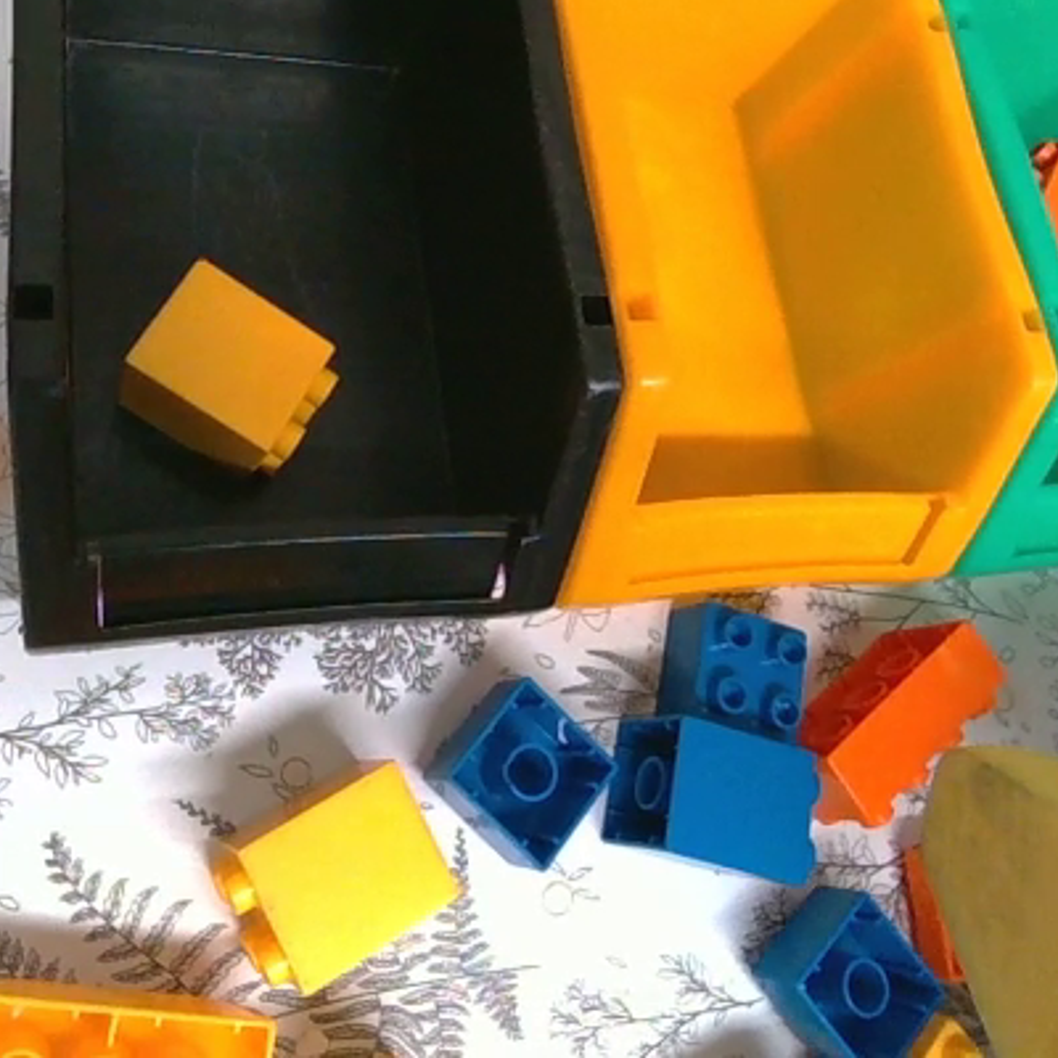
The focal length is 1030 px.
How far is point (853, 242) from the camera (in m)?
0.30
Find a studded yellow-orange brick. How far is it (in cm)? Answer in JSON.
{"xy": [339, 874], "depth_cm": 21.2}
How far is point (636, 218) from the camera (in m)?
0.23
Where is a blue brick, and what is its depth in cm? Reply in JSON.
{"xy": [522, 773], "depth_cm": 24.6}
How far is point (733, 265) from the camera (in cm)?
32.9
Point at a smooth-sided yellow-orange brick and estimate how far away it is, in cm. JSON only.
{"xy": [228, 371], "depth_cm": 23.6}
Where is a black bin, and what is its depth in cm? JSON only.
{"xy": [286, 40], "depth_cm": 29.5}
